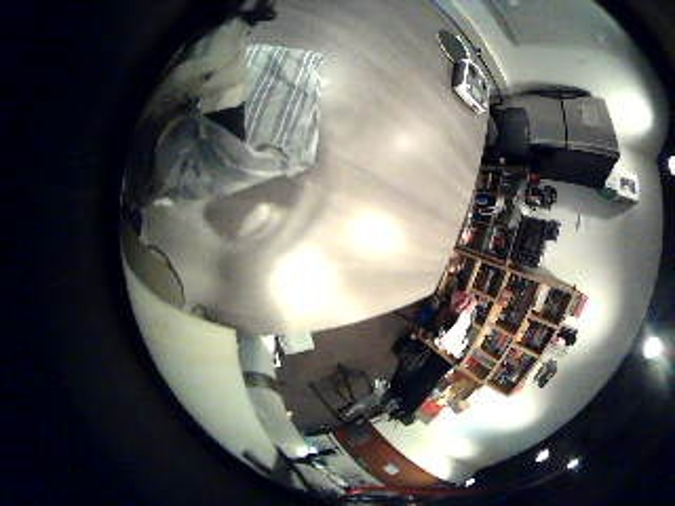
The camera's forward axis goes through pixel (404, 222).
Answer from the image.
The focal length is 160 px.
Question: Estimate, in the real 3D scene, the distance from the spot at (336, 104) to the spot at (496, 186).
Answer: about 229.3 cm

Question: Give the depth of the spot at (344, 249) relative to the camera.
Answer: about 29.4 cm

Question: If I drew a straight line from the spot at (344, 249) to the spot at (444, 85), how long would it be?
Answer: about 52.0 cm

